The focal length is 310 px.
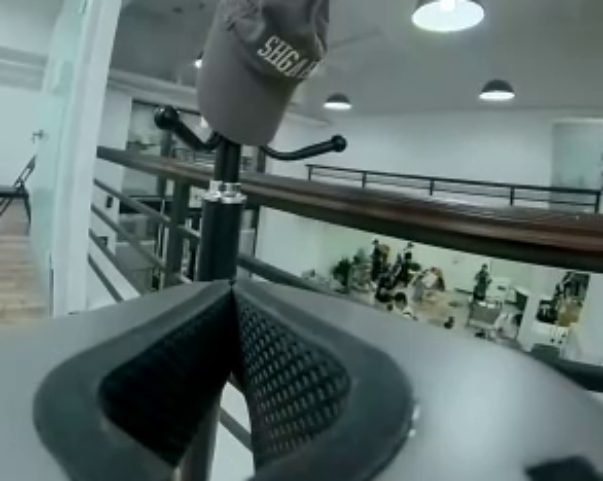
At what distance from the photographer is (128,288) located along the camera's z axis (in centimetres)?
160.7

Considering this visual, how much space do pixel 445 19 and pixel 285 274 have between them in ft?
7.259

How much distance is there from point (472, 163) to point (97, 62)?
5696 mm

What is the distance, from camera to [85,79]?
1128 millimetres

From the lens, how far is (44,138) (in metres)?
1.561

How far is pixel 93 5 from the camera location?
3.294 feet

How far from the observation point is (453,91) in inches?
184.64

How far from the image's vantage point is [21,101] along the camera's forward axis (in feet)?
8.576

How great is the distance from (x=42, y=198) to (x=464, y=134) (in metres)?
5.917

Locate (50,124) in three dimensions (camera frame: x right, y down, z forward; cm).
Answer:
(-153.9, -61.7, 142.6)

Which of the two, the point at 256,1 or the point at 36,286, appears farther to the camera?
the point at 36,286

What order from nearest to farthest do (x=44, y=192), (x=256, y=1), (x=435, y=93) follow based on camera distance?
(x=256, y=1) → (x=44, y=192) → (x=435, y=93)

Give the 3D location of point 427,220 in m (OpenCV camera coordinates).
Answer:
(0.212, -0.025, 0.536)

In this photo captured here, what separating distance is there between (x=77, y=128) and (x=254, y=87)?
1.420 meters

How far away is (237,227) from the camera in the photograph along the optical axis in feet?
1.201

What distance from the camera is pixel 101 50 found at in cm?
113.0

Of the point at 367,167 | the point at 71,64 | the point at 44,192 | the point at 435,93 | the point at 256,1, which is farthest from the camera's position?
the point at 367,167

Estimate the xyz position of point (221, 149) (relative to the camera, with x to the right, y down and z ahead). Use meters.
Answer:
(-0.090, -0.101, 0.335)

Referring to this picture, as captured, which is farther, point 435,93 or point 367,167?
point 367,167

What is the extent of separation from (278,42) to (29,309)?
6.532ft

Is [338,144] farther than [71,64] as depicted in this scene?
No

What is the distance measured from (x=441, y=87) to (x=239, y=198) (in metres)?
5.563

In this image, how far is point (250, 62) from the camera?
10.23 inches
